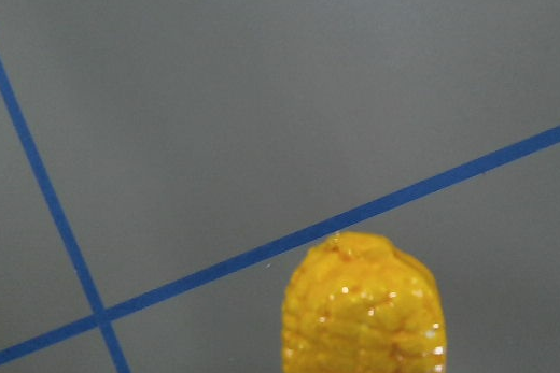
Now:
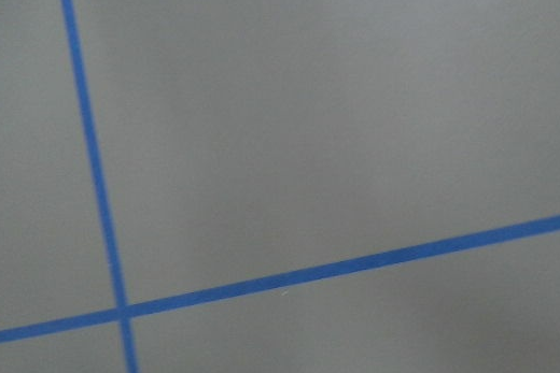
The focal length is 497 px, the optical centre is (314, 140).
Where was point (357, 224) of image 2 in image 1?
[478, 100]
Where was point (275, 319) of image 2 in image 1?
[423, 232]
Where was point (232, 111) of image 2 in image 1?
[299, 28]
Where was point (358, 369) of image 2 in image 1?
[532, 253]
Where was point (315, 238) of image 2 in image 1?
[437, 131]
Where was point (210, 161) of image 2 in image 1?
[295, 90]
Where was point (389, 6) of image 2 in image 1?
out of view
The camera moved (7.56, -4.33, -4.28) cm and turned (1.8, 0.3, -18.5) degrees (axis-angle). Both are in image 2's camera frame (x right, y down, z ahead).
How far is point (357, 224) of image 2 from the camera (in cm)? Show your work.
In image 1: (478, 100)
Lens distortion: small
Corrected for the turn = (478, 100) rotated by (-1.8, -0.3, 18.5) degrees = (477, 169)
Parallax in x = 477 - 357 = 120 px
Pixels from centre = 477 - 314 = 163 px
Depth = (focal length · move right - pixels from centre · move ahead) / parallax = (497 · 7.56 - 163 · (-4.28)) / 120 = (3757.32 - (-697.64)) / 120 = 4454.96 / 120 = 37.1 cm
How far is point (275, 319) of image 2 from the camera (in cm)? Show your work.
In image 1: (423, 232)
Lens distortion: small
Corrected for the turn = (423, 232) rotated by (-1.8, -0.3, 18.5) degrees = (384, 278)
Parallax in x = 384 - 275 = 109 px
Pixels from centre = 384 - 314 = 70 px
Depth = (focal length · move right - pixels from centre · move ahead) / parallax = (497 · 7.56 - 70 · (-4.28)) / 109 = (3757.32 - (-299.6)) / 109 = 4056.92 / 109 = 37.2 cm
